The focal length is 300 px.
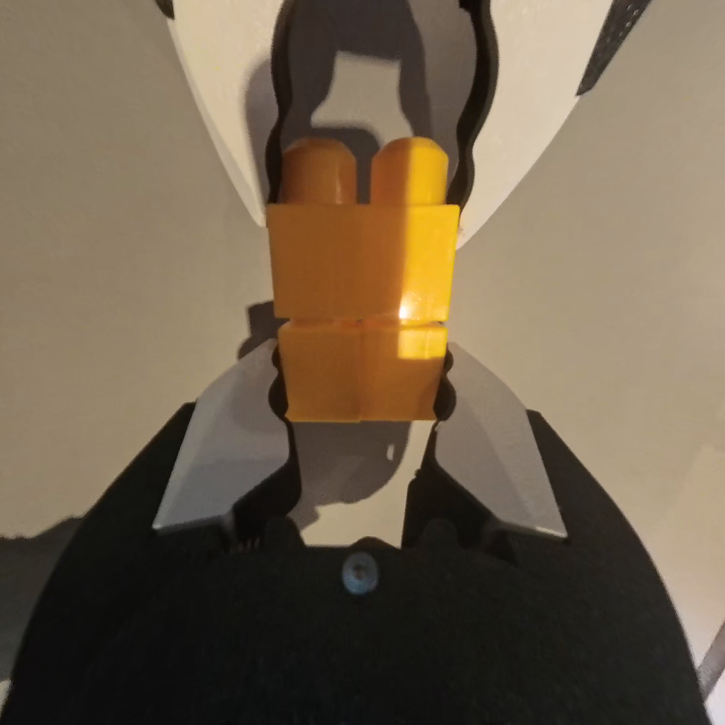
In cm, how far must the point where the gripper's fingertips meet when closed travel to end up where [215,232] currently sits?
10.0

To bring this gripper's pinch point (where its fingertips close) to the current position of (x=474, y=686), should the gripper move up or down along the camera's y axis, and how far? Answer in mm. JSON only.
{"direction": "down", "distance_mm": 51}

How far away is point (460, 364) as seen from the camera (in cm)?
10.8

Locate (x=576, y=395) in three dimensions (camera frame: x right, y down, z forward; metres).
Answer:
(0.137, 0.021, 0.195)

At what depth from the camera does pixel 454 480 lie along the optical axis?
6.8cm

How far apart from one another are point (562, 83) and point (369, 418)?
0.370 feet

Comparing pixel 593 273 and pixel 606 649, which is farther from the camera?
pixel 593 273

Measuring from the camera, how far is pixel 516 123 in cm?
8.2

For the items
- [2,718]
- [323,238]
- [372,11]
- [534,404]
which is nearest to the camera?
[2,718]

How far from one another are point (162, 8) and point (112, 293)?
14.3cm

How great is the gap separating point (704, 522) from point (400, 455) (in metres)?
0.235

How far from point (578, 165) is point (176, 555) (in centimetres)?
23.0

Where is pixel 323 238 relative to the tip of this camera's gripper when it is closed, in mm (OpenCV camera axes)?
(-13, -33, -40)

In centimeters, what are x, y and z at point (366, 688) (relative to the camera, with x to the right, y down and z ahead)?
(0.0, 4.1, 3.8)

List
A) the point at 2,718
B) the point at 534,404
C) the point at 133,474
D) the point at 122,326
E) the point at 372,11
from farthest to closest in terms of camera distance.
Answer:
the point at 534,404
the point at 122,326
the point at 372,11
the point at 133,474
the point at 2,718

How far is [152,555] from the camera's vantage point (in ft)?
0.179

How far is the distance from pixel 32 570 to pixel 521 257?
373 mm

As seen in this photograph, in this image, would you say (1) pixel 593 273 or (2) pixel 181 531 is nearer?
(2) pixel 181 531

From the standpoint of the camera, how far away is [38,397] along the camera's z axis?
17.8 cm

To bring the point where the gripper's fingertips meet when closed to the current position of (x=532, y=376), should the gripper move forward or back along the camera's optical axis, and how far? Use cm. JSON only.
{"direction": "forward", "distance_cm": 4.7}

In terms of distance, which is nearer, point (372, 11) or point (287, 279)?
point (287, 279)

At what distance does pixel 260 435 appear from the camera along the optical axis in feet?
0.258

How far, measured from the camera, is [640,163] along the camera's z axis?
0.163m

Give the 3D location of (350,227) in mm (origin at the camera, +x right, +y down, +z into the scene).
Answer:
(-4, -46, 102)

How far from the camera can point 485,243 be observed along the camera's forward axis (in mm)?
170

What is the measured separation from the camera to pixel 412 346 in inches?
4.46

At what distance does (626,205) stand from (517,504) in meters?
0.193
